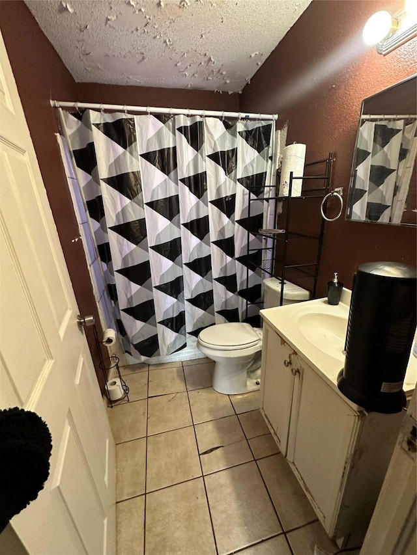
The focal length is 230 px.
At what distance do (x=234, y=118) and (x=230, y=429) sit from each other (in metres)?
2.20

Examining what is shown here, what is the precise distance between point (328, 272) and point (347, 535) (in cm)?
115

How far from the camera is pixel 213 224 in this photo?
5.81 ft

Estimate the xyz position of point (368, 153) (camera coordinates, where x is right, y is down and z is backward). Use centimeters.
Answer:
(70, -55, -101)

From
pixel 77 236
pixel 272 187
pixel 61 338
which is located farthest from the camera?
pixel 272 187

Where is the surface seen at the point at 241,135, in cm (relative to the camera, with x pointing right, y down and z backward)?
(24, -102, -164)

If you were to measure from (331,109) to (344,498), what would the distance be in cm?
168

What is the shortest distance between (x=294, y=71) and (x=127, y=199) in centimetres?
129

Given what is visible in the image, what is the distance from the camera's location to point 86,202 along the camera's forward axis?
161 centimetres

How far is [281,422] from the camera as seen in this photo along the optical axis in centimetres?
113

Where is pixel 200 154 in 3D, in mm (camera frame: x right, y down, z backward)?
(-57, -861, -1604)

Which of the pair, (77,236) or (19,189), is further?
(77,236)

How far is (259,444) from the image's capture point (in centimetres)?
135

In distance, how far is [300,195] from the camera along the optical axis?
4.56ft

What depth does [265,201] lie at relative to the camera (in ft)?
5.90

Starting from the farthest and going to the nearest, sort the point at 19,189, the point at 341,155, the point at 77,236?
the point at 77,236, the point at 341,155, the point at 19,189

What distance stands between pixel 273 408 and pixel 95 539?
858 mm

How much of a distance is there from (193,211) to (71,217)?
2.61 ft

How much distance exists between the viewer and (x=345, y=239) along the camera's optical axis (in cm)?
119

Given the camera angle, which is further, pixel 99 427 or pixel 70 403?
pixel 99 427

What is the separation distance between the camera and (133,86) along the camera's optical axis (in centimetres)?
189

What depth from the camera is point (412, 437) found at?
1.47ft

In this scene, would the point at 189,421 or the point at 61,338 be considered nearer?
the point at 61,338
